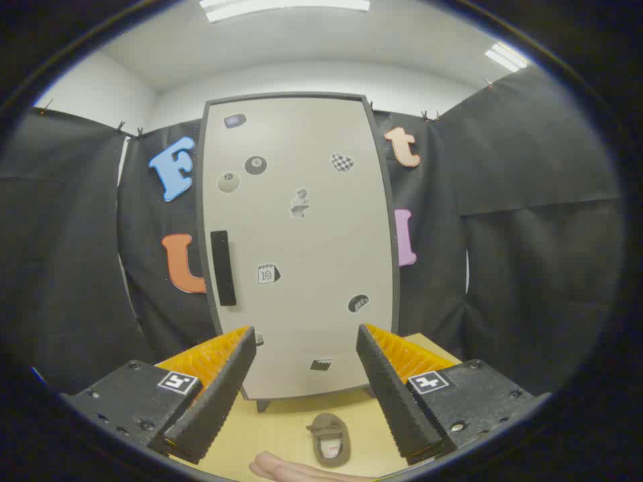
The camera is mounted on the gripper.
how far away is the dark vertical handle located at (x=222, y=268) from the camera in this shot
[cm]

about 36.0 centimetres

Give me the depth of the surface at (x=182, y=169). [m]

about 0.861 metres

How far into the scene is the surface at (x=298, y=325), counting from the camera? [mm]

about 393 millimetres

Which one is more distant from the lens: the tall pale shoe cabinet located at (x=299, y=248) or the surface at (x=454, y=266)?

the surface at (x=454, y=266)

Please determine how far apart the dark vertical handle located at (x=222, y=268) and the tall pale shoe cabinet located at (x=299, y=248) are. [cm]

about 14.8 centimetres

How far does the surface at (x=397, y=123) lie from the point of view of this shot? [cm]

about 89.4 centimetres

